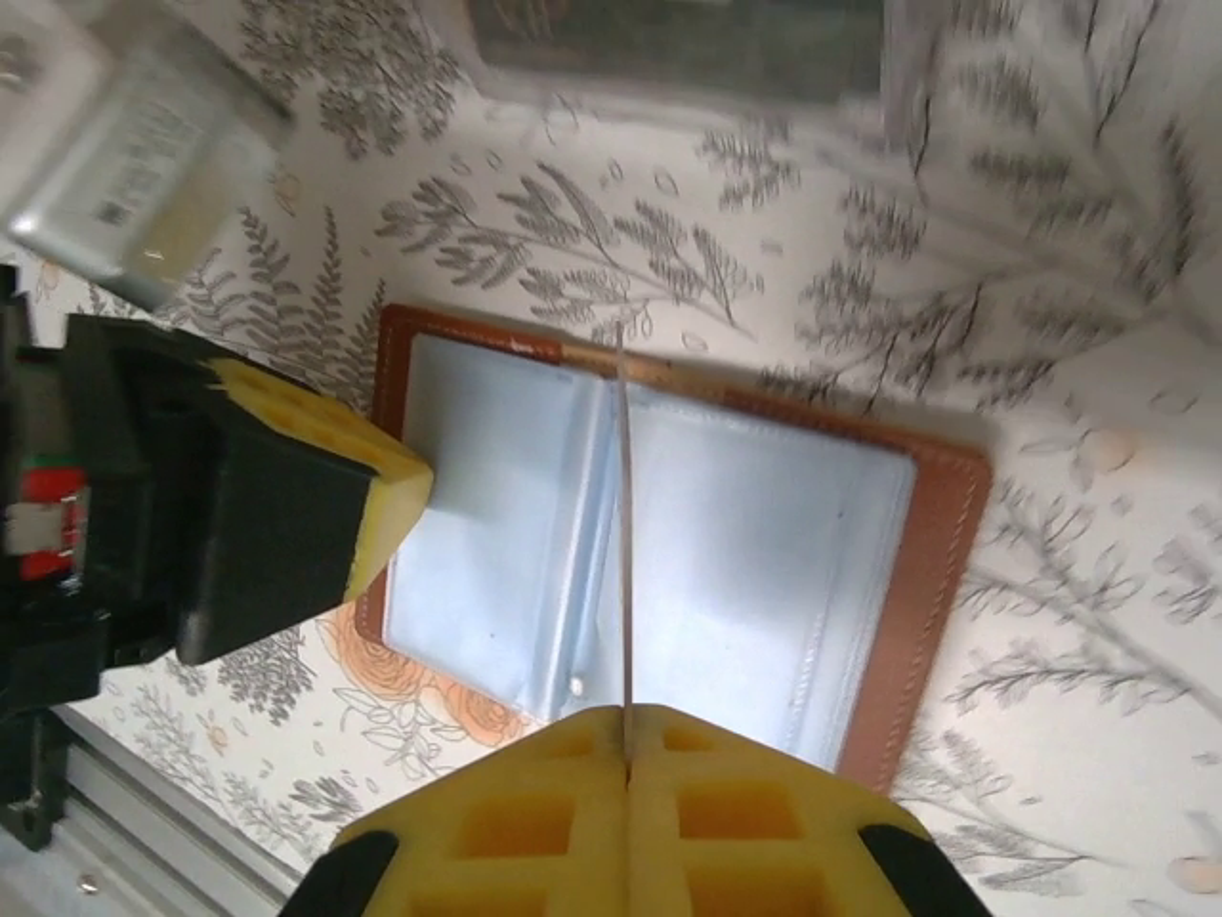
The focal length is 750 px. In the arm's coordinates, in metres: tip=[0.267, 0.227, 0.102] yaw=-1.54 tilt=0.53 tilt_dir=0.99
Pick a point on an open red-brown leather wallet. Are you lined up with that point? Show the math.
Open red-brown leather wallet: pixel (938, 575)
Where the gripper would land: (785, 558)
Gap right in the image ≈ 0.032 m
Gap up in the image ≈ -0.001 m
Image right, in the arm's axes = (cos(yaw), sin(yaw)) = (cos(-1.54), sin(-1.54)) = (0.031, -1.000)
Image up, in the arm's axes = (-sin(yaw), cos(yaw)) = (1.000, 0.031)
Move = gap right * image right + gap up * image up = 0.032 * (0.031, -1.000) + (-0.001) * (1.000, 0.031) = (0.000, -0.032) m
New position = tip + move = (0.267, 0.227) + (0.000, -0.032) = (0.267, 0.195) m
Length of the move = sqrt(0.000^2 + (-0.032)^2) = 0.032 m
Lined up (within 0.02 m)? 0.032 >= 0.02, so no
